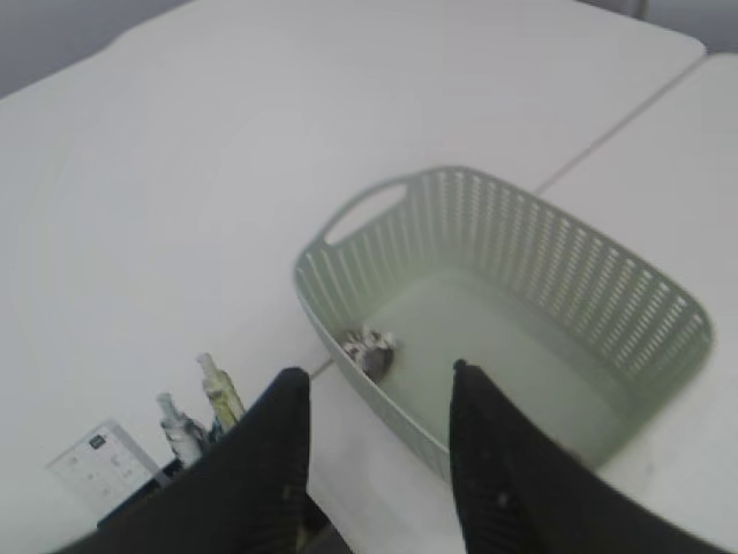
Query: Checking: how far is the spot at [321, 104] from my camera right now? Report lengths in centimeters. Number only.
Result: 60.3
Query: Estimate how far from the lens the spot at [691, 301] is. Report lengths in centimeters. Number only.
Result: 28.7
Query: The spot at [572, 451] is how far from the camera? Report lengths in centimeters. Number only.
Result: 33.5
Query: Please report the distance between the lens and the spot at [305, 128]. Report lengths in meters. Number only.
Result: 0.579
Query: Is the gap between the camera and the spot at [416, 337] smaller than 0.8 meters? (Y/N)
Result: Y.
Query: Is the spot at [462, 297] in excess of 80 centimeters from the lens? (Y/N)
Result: N.
